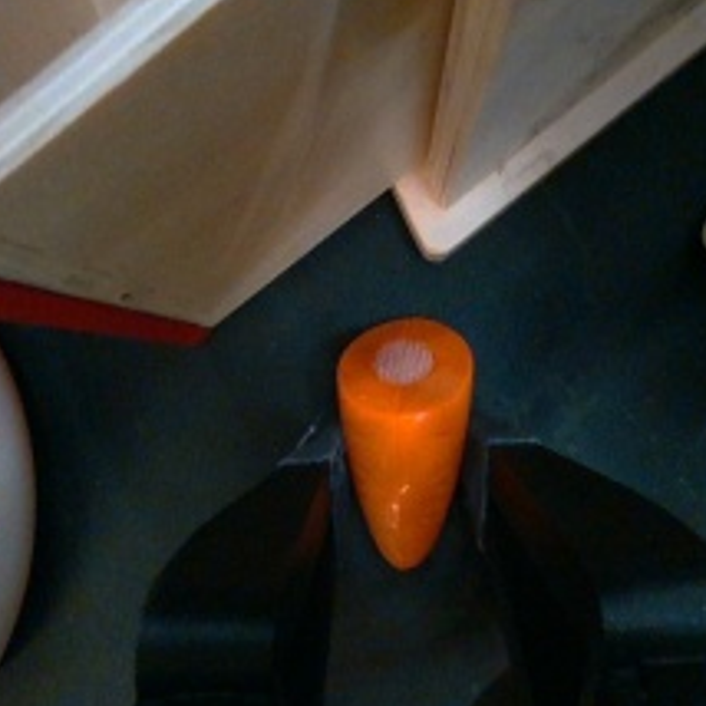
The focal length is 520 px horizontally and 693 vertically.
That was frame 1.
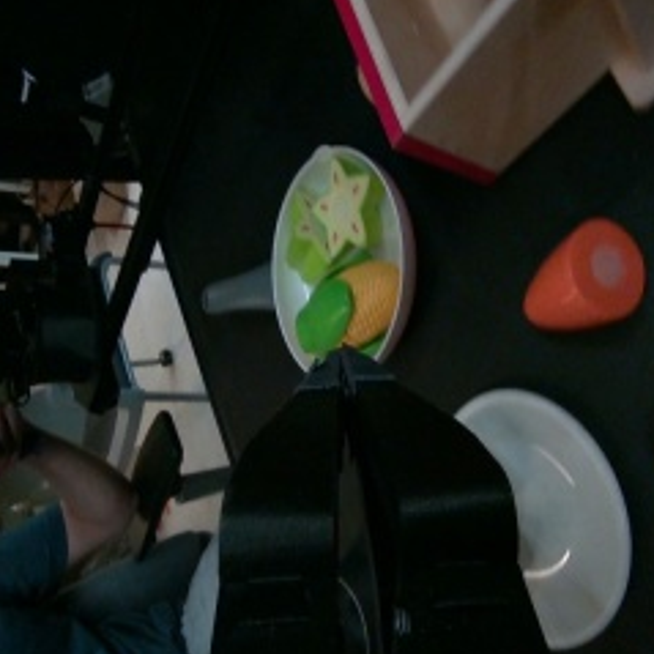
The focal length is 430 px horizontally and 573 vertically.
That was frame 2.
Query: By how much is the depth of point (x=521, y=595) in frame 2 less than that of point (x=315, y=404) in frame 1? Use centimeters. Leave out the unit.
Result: 8.2
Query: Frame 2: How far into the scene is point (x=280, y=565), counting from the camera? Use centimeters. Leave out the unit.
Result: 7.1
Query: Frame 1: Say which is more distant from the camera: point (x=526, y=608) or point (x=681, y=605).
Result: point (x=526, y=608)
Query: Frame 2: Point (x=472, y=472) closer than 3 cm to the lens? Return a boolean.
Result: false
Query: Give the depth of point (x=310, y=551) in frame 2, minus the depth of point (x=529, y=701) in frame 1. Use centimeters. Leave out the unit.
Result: -2.9
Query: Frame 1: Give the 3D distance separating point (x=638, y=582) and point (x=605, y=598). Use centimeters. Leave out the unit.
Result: 0.5
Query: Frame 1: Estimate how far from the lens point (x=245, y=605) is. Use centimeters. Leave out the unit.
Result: 7.3
